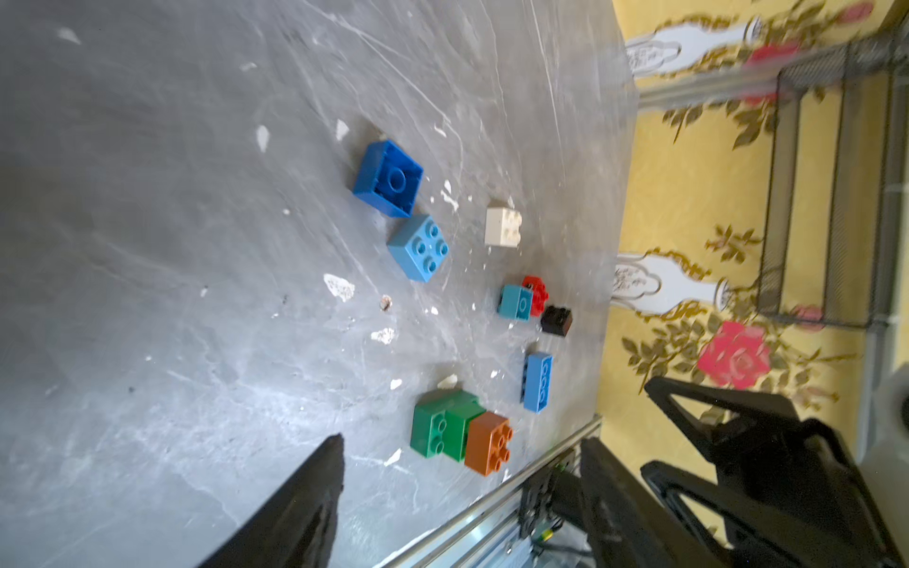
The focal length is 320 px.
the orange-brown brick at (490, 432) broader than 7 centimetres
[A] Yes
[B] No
[B] No
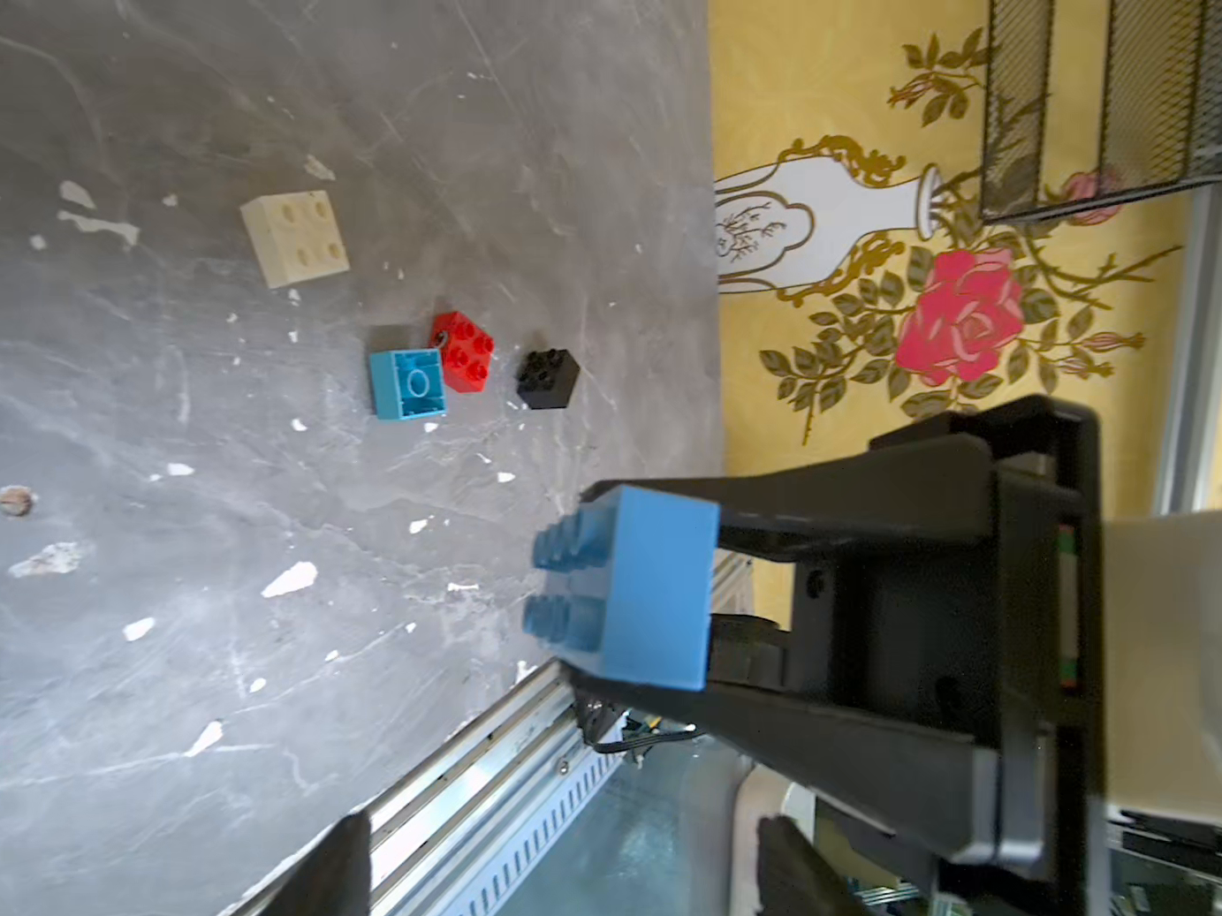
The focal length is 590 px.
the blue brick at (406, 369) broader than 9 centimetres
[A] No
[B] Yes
[A] No
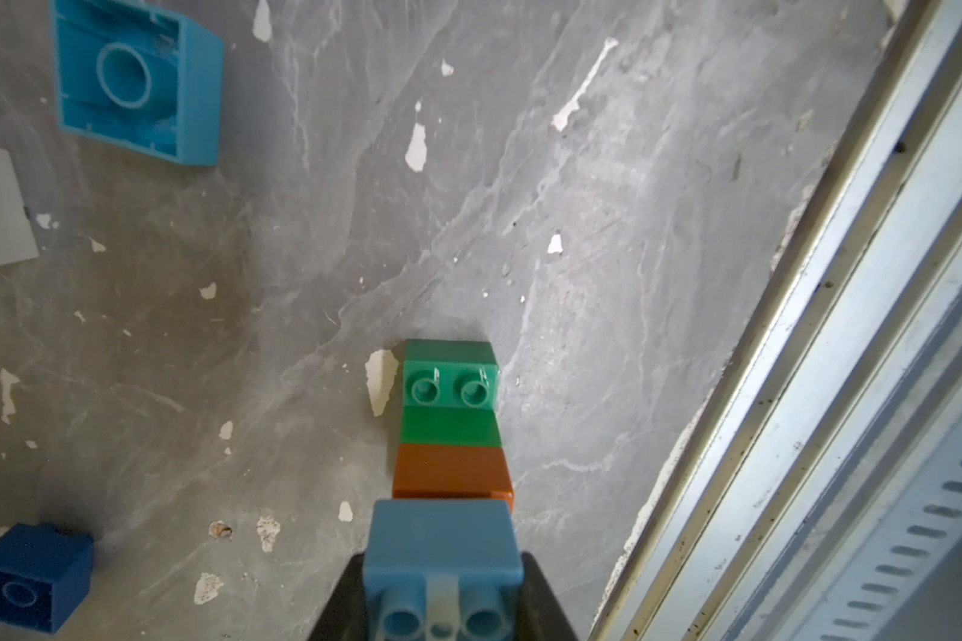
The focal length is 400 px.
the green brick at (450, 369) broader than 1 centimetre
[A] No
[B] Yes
[B] Yes
